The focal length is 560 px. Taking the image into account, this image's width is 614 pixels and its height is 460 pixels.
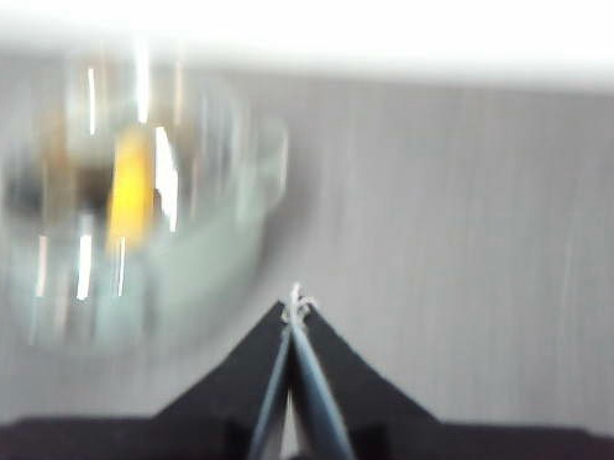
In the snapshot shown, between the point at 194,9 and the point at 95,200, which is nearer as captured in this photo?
the point at 95,200

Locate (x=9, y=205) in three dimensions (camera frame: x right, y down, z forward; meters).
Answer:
(-0.249, -0.021, 0.463)

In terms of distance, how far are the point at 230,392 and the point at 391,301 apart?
0.451 m

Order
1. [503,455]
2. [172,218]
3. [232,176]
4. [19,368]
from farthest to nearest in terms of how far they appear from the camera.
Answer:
[19,368], [232,176], [172,218], [503,455]

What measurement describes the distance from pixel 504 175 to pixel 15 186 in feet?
1.679

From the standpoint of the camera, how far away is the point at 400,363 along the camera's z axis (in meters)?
0.483

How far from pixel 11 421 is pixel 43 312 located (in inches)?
3.59

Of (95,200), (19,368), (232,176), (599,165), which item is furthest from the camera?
(599,165)

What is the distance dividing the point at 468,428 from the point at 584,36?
32.24 inches

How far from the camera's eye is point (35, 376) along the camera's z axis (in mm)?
488

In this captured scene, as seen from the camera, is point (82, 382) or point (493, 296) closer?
point (82, 382)

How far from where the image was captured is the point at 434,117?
724 mm

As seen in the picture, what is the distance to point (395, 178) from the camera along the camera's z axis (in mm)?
649

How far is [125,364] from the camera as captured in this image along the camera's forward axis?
49.5 cm

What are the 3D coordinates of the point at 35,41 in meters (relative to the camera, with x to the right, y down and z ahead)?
(-0.441, -0.307, 0.889)

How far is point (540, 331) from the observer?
1.631 feet

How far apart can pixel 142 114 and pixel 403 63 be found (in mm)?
421

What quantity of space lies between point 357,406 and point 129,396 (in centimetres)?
43.5

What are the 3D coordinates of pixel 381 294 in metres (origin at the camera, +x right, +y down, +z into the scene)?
(0.071, 0.061, 0.534)

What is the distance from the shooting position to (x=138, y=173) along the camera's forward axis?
54.5 cm

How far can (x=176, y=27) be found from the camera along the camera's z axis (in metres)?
0.881

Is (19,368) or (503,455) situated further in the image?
(19,368)

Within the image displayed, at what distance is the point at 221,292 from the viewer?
0.511m
